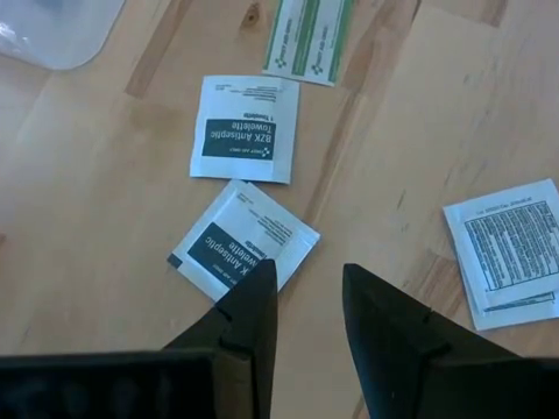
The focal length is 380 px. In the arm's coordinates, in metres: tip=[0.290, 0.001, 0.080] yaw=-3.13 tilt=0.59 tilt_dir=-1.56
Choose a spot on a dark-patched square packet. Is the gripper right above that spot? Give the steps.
Dark-patched square packet: pixel (242, 238)
Spot straight below the gripper: (301, 288)
Error right in the image ≈ -0.029 m
Error up in the image ≈ 0.024 m
Image right, in the arm's axes = (cos(yaw), sin(yaw)) = (cos(-3.13), sin(-3.13)) = (-1.000, -0.012)
Image up, in the arm's axes = (-sin(yaw), cos(yaw)) = (0.012, -1.000)
Move = error right × image right + error up × image up = -0.029 × (-1.000, -0.012) + 0.024 × (0.012, -1.000) = (0.029, -0.024) m
New position = tip + move = (0.290, 0.001) + (0.029, -0.024) = (0.319, -0.023) m
Distance to move = √(0.029² + (-0.024)²) = 0.038 m
Lined up (within 0.02 m)? 0.038 ≥ 0.02, so no
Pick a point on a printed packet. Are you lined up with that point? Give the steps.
Printed packet: pixel (515, 246)
Spot straight below the gripper: (301, 288)
Error right in the image ≈ 0.103 m
Error up in the image ≈ 0.019 m
Image right, in the arm's axes = (cos(yaw), sin(yaw)) = (cos(-3.13), sin(-3.13)) = (-1.000, -0.012)
Image up, in the arm's axes = (-sin(yaw), cos(yaw)) = (0.012, -1.000)
Move = error right × image right + error up × image up = 0.103 × (-1.000, -0.012) + 0.019 × (0.012, -1.000) = (-0.103, -0.020) m
New position = tip + move = (0.290, 0.001) + (-0.103, -0.020) = (0.187, -0.019) m
Distance to move = √((-0.103)² + (-0.020)²) = 0.105 m
Lined up (within 0.02 m)? 0.105 ≥ 0.02, so no
